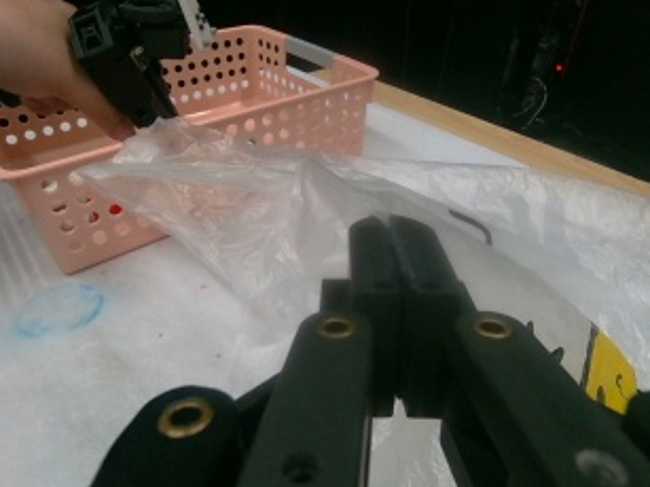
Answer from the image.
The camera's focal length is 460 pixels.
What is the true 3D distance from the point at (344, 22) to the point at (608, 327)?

The straight-line distance between the point at (344, 22) and the point at (608, 327) is 124.1 cm.

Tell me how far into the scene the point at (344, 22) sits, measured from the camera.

The scene depth at the point at (344, 22) is 129.3 cm.

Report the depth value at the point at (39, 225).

Along the camera's viewing axis, the point at (39, 225) is 28.2 cm out.

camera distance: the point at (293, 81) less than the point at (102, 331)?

no

